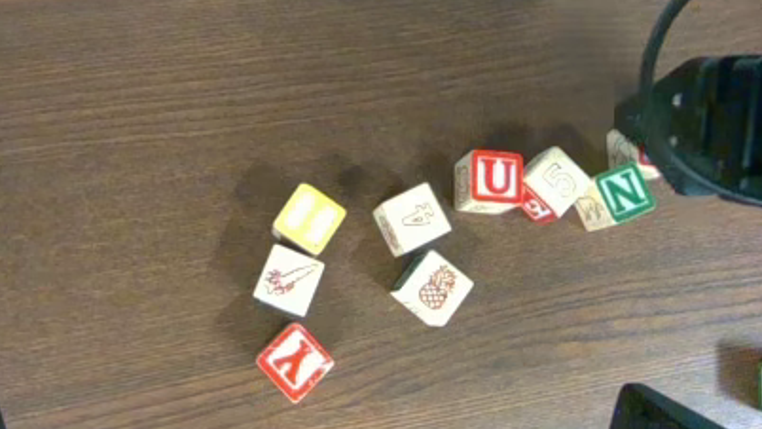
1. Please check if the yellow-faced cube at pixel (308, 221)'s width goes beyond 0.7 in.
Yes.
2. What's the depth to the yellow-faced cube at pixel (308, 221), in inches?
13.3 in.
